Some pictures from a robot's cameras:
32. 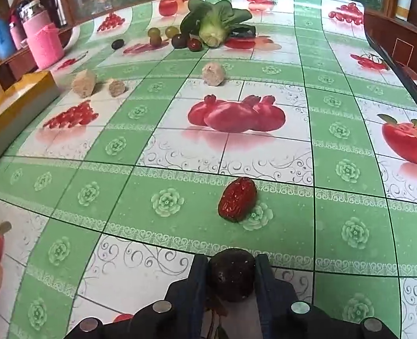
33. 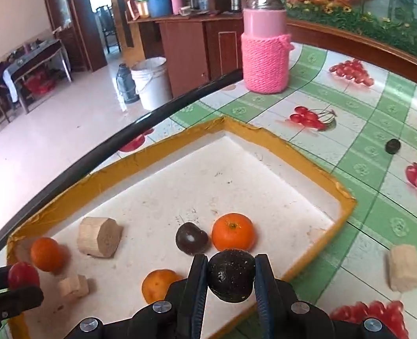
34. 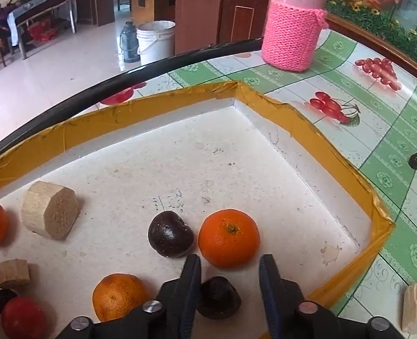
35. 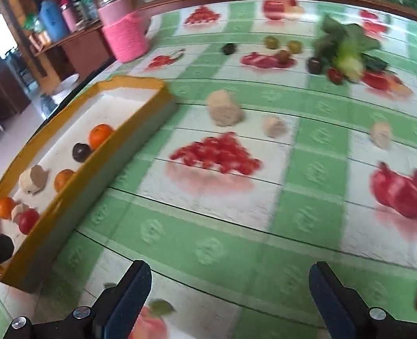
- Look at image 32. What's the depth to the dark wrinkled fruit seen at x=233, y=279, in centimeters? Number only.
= 10.5
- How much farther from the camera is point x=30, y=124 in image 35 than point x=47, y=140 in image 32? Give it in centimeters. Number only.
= 213.5
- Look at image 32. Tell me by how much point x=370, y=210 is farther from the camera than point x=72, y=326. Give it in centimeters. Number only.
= 3.0
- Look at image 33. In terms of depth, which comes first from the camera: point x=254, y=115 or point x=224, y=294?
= point x=224, y=294
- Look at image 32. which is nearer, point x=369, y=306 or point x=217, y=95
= point x=369, y=306
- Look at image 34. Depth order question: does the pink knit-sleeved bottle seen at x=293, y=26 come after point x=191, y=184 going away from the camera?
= Yes
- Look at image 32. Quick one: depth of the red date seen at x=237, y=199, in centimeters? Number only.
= 14.1
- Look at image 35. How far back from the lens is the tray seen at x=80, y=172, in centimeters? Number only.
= 20.8
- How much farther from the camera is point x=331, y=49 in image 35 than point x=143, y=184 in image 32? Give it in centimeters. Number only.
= 11.6
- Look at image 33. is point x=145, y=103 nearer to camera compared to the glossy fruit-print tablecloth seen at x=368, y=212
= No
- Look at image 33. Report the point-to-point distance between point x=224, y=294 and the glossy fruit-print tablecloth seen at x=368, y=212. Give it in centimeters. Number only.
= 18.5
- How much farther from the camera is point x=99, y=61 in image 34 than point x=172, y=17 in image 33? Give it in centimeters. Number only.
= 68.4
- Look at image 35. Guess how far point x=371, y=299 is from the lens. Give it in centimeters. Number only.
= 12.6
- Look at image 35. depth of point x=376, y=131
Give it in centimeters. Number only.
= 19.8
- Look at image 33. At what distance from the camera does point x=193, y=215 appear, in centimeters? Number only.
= 22.8
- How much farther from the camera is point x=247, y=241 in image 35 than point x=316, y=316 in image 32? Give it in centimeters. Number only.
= 11.7
